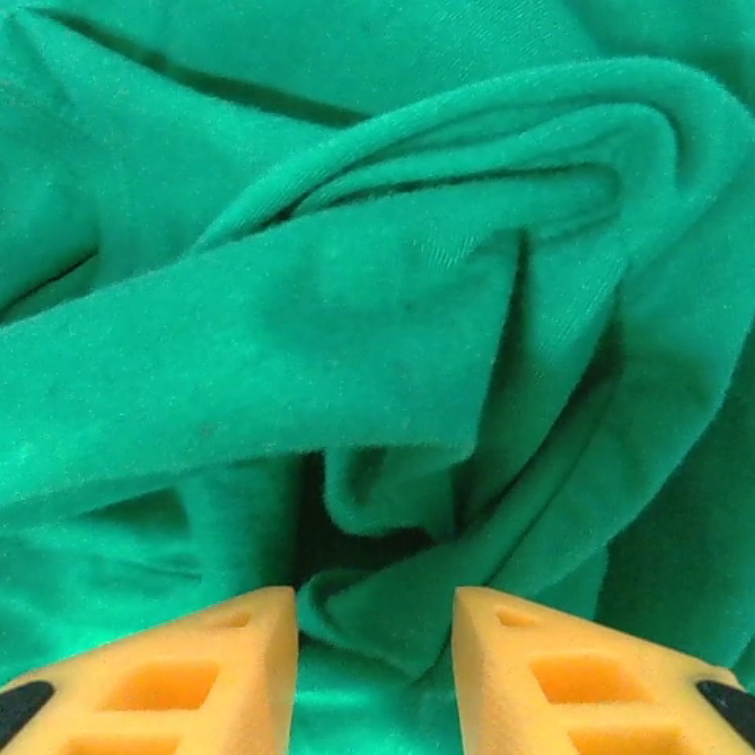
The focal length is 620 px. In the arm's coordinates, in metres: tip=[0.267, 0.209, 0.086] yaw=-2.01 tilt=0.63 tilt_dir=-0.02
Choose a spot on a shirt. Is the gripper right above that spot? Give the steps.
Shirt: at (387, 606)
Spot straight below the gripper: (396, 600)
Error right in the image ~ -0.001 m
Error up in the image ~ 0.000 m
Image right, in the arm's axes = (cos(yaw), sin(yaw)) = (cos(-2.01), sin(-2.01)) = (-0.425, -0.905)
Image up, in the arm's axes = (-sin(yaw), cos(yaw)) = (0.905, -0.425)
Move = error right * image right + error up * image up = -0.001 * (-0.425, -0.905) + 0.000 * (0.905, -0.425) = (0.000, 0.001) m
Goal = tip + move = (0.267, 0.209) + (0.000, 0.001) = (0.267, 0.210) m
Distance to move = sqrt(0.000**2 + 0.001**2) = 0.001 m
Lined up (within 0.02 m)? 0.001 < 0.02, so yes
